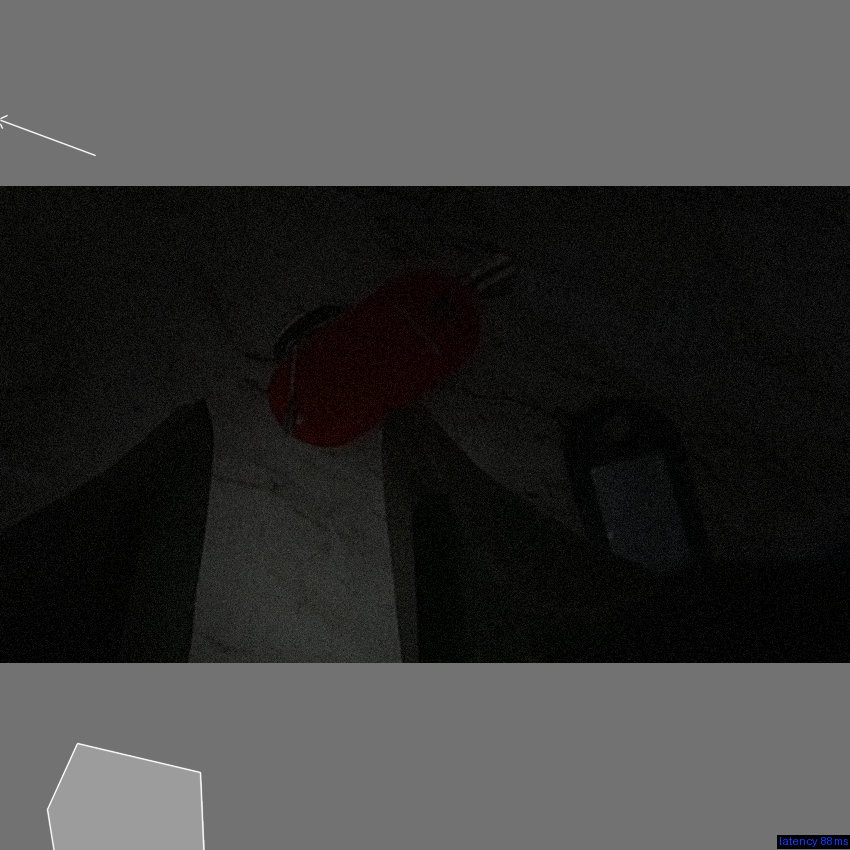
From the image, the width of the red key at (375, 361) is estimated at 0.023 m.
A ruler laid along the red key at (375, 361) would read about 0.059 m.
